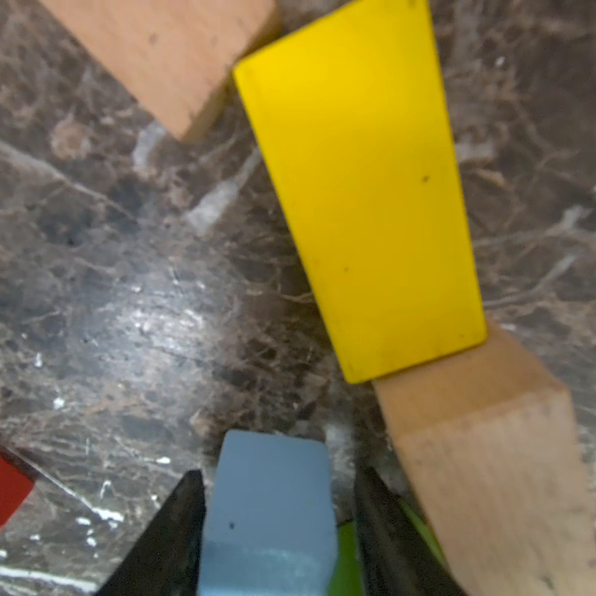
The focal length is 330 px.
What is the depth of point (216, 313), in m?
0.084
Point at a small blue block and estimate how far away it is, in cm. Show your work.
Position in the image: (268, 537)
Opposite edges: (207, 512), (335, 522)
Size in the image = √((335 - 207)² + (522 - 512)²) = 128 px
True size ≈ 3.1 cm
Depth = focal length × true size / size in the image = 330 × 3.1 / 128 = 8.0 cm
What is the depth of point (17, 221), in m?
0.077
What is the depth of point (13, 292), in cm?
8.4
